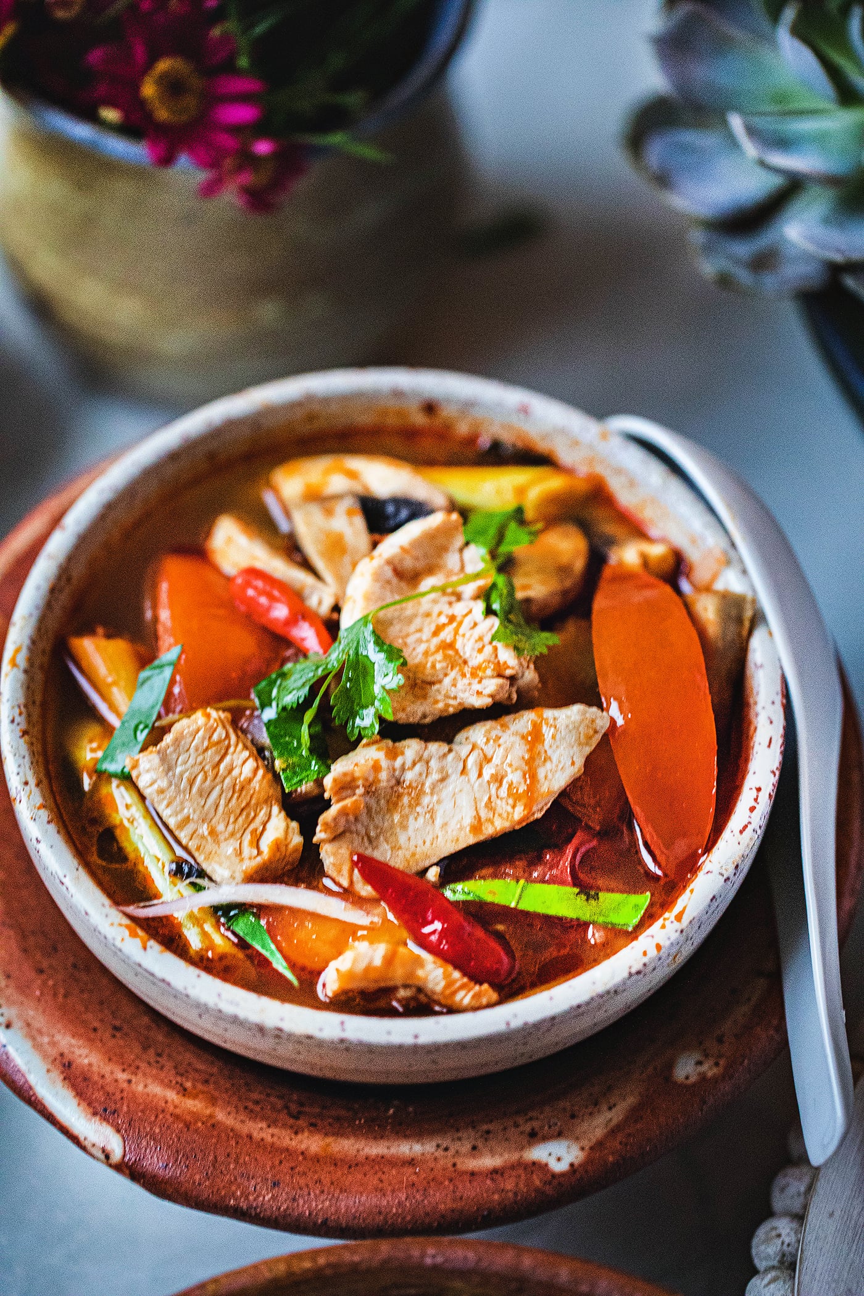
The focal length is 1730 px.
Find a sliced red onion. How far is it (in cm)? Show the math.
Pixel: (258, 898)
Endpoints: (118, 906), (380, 906)
Size in pixels = 380 - 118 = 262 px
Actual size: about 4.7 cm
Depth = focal length * actual size / size in pixels = 1730 * 4.7 / 262 = 31.0 cm
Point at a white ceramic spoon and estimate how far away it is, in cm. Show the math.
Pixel: (813, 788)
Endpoints: (698, 446), (828, 1156)
Size in pixels = sqrt((828 - 698)^2 + (1156 - 446)^2) = 722 px
Actual size: about 13.9 cm
Depth = focal length * actual size / size in pixels = 1730 * 13.9 / 722 = 33.3 cm
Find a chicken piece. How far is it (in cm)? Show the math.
Pixel: (450, 789)
Endpoints: (315, 839), (608, 724)
Size in pixels = sqrt((608 - 315)^2 + (839 - 724)^2) = 315 px
Actual size: about 5.8 cm
Depth = focal length * actual size / size in pixels = 1730 * 5.8 / 315 = 31.9 cm
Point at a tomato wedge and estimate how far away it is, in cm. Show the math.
Pixel: (658, 713)
Endpoints: (630, 571), (687, 871)
Size in pixels = sqrt((687 - 630)^2 + (871 - 571)^2) = 305 px
Actual size: about 5.8 cm
Depth = focal length * actual size / size in pixels = 1730 * 5.8 / 305 = 32.9 cm
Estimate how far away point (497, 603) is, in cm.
33.2
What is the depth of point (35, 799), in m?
0.313
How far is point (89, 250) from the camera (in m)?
0.419
